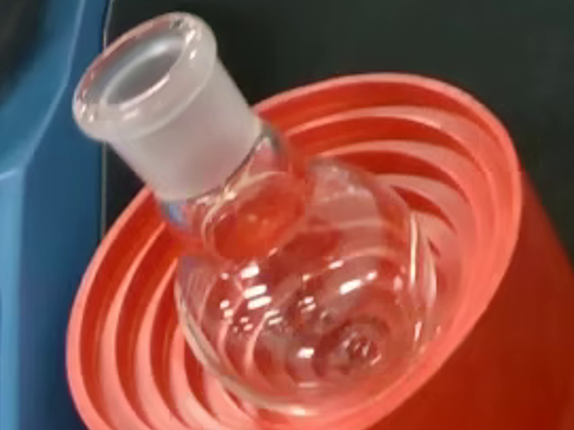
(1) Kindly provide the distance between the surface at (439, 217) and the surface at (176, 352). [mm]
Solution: 58
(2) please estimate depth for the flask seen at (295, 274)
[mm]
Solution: 230
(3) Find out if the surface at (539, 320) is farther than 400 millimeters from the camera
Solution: no
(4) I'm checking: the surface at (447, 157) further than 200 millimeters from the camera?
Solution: yes
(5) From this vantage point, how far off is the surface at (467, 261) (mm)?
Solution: 232
